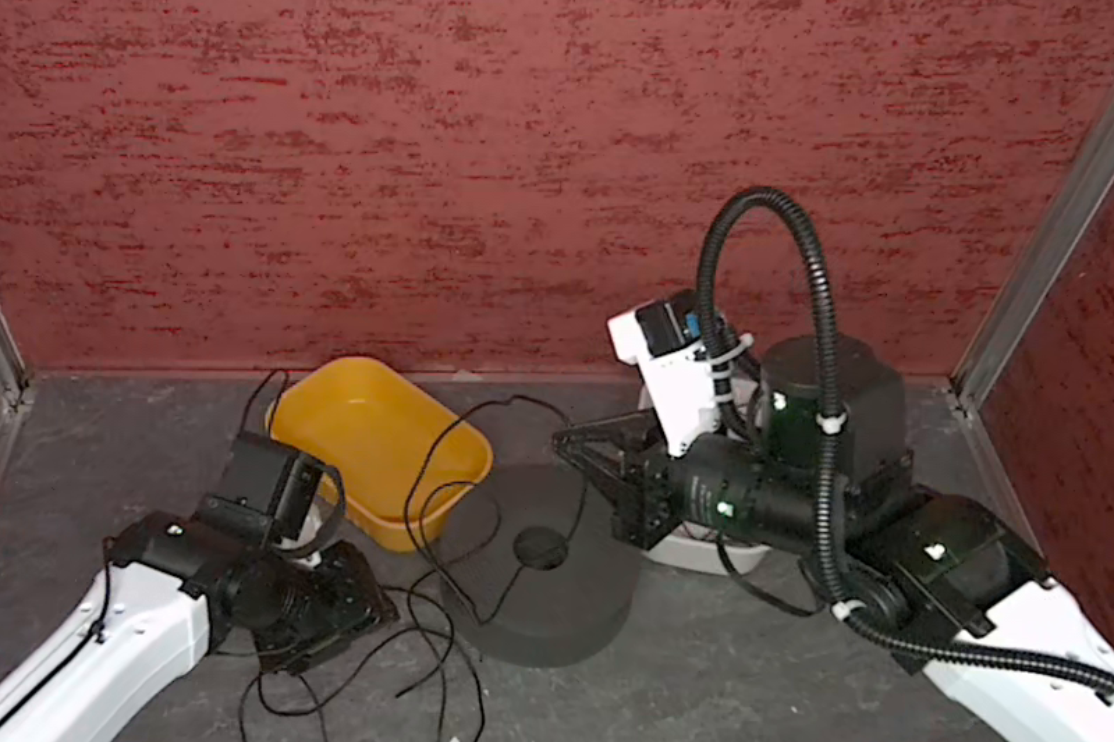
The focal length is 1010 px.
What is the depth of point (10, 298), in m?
1.185
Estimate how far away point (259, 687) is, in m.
0.975
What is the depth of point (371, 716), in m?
0.966
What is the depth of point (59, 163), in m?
1.042
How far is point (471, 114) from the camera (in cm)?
98.5
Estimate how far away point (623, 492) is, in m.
0.647
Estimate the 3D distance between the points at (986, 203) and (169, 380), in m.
0.947
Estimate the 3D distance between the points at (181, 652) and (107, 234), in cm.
69.7
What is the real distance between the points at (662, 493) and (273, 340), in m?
0.741
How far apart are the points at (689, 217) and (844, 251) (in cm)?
19.2
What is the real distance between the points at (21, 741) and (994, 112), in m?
1.023
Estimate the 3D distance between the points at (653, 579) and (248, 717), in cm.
43.5
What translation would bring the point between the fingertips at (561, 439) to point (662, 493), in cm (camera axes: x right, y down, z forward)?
5.1, 3.6, -8.2
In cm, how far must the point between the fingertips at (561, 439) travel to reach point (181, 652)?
28.7
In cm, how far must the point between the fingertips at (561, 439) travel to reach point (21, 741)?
38.3
